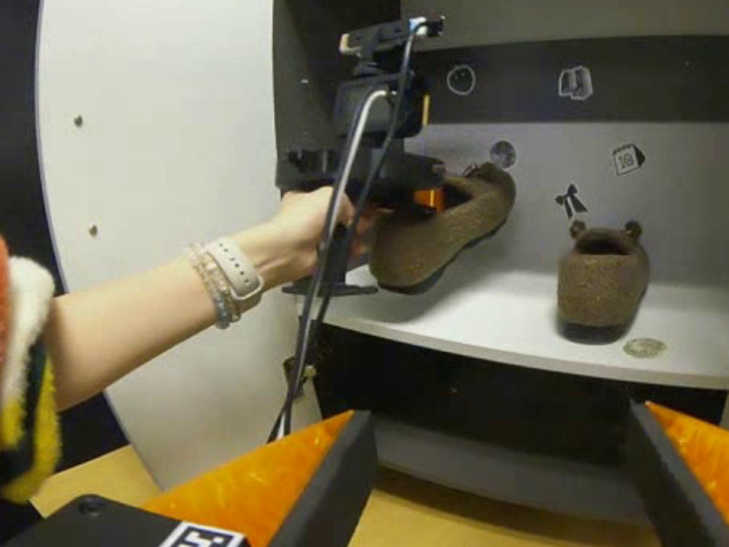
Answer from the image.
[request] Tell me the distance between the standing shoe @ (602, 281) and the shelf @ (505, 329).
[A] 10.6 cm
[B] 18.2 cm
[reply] [A] 10.6 cm
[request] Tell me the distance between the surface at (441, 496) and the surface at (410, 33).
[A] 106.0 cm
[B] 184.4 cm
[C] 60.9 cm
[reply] [C] 60.9 cm
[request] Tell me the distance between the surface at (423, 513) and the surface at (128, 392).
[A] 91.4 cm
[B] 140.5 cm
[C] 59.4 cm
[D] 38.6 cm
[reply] [D] 38.6 cm
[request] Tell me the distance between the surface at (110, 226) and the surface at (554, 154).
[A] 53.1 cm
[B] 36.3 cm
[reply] [A] 53.1 cm
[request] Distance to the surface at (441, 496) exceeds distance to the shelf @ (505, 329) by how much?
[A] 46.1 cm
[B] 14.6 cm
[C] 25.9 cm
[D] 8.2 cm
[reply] [B] 14.6 cm
